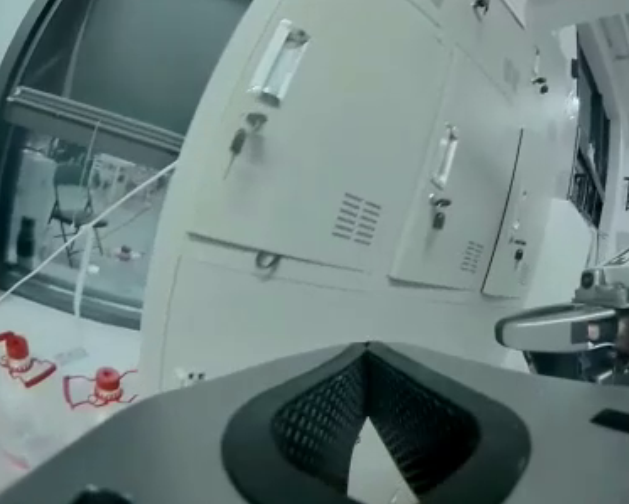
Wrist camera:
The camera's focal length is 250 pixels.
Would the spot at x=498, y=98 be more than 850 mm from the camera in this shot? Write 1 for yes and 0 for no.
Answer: 0
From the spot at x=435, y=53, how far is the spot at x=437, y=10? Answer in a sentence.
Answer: The 3D distance between the spot at x=435, y=53 and the spot at x=437, y=10 comes to 96 mm.
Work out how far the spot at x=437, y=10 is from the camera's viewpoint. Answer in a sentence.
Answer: The spot at x=437, y=10 sits 309 mm from the camera.
